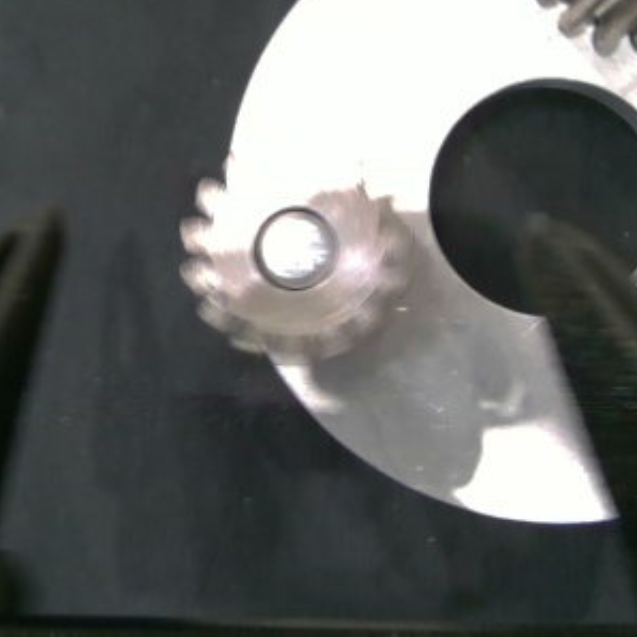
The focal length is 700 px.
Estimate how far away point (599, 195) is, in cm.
15.4
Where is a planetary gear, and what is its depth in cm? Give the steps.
Position in the image: (293, 272)
Endpoints: (290, 360), (297, 197)
Span in pixels = √((297 − 290)² + (360 − 197)²) = 163 px
Real span ≈ 3.2 cm
Depth = focal length × real span / span in pixels = 700 × 3.2 / 163 = 13.7 cm
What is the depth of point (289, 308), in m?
0.134
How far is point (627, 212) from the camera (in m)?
0.153
